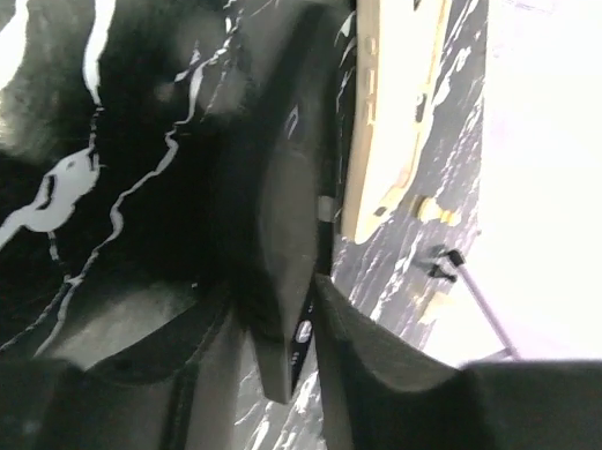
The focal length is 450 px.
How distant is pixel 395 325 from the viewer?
522mm

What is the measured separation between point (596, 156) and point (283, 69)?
0.477 meters

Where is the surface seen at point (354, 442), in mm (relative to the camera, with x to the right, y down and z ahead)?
(8, 31, 64)

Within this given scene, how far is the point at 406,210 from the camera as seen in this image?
0.359 m

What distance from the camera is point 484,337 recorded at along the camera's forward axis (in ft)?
3.121

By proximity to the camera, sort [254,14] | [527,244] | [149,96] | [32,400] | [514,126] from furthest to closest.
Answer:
[527,244]
[514,126]
[254,14]
[149,96]
[32,400]

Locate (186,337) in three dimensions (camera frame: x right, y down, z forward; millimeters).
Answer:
(-22, 22, 87)

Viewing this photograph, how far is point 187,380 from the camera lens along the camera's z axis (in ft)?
0.206

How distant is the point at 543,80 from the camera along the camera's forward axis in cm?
40.4

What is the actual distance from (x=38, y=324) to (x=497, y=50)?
1.337ft

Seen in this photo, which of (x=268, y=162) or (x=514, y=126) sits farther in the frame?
(x=514, y=126)

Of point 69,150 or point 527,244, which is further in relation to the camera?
point 527,244

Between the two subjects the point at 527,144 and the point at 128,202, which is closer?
the point at 128,202

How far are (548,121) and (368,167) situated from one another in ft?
1.105

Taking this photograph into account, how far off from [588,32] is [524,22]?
0.145 feet

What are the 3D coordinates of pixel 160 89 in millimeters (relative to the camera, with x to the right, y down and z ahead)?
(-34, -33, 108)

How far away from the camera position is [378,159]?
231 mm

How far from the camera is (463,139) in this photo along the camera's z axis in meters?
0.445

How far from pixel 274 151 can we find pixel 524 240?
0.886 m

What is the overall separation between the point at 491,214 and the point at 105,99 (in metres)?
0.825

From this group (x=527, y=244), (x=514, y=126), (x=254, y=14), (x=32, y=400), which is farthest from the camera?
(x=527, y=244)

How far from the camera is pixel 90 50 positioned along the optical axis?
3.52 inches

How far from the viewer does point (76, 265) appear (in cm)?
10.7
